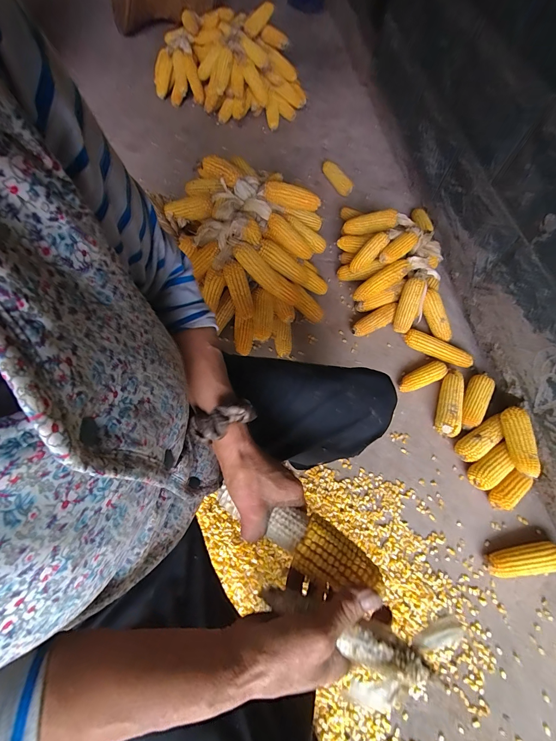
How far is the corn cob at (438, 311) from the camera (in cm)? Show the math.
Edges: (428, 288), (446, 342)
Physical span ≈ 17.5 cm
Span in pixels = sqrt((446 - 428)^2 + (342 - 288)^2) = 57 px
Focal length ≈ 310 px
Distance = focal length * physical span / span in pixels = 310 * 17.5 / 57 = 95.2 cm
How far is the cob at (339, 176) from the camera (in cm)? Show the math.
Edges: (323, 162), (350, 193)
Physical span ≈ 16.9 cm
Span in pixels = sqrt((350 - 323)^2 + (193 - 162)^2) = 41 px
Distance = focal length * physical span / span in pixels = 310 * 16.9 / 41 = 127.8 cm
